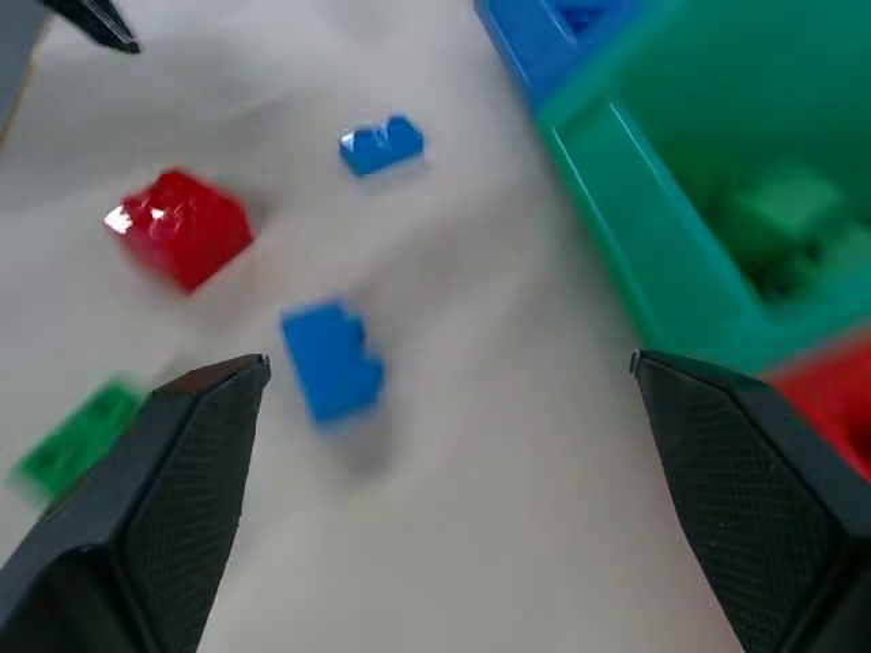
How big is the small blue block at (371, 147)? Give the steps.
Actual span ≈ 3.2 cm
Opposite edges: (343, 159), (417, 129)
Span in pixels = √((417 - 343)² + (159 - 129)²) = 80 px
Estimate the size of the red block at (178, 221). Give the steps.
Actual span ≈ 3.4 cm
Opposite edges: (147, 190), (222, 265)
Span in pixels = √((222 - 147)² + (265 - 190)²) = 106 px
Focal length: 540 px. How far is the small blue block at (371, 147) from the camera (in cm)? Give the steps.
Depth = focal length × actual span / span in pixels = 540 × 3.2 / 80 = 21.6 cm
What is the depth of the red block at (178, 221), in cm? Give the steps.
Depth = focal length × actual span / span in pixels = 540 × 3.4 / 106 = 17.3 cm
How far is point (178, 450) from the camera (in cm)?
6.5
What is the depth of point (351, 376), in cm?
15.0
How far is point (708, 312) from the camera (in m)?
0.132
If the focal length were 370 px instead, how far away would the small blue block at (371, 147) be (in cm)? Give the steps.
Depth = focal length × actual span / span in pixels = 370 × 3.2 / 80 = 14.8 cm
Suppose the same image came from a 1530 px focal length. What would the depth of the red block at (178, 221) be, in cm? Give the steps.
Depth = focal length × actual span / span in pixels = 1530 × 3.4 / 106 = 49.1 cm
